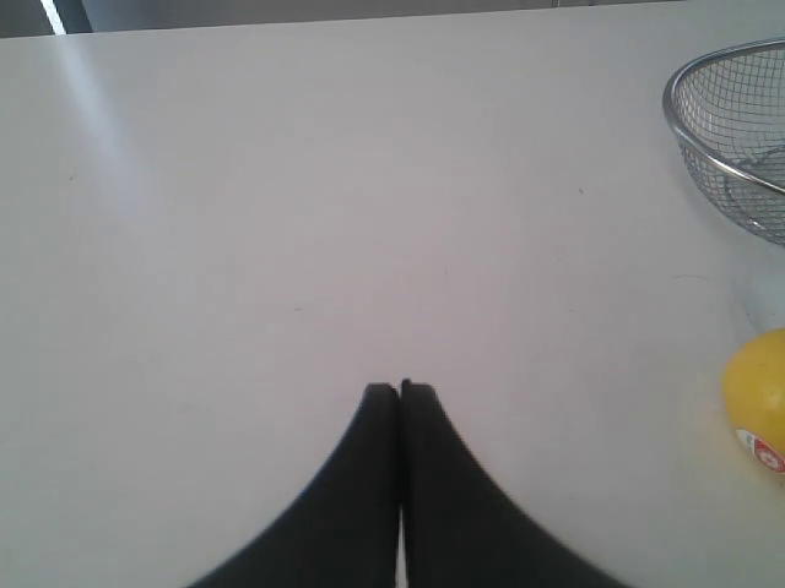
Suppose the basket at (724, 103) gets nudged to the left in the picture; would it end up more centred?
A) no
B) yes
B) yes
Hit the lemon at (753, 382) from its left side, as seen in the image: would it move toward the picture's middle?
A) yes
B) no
B) no
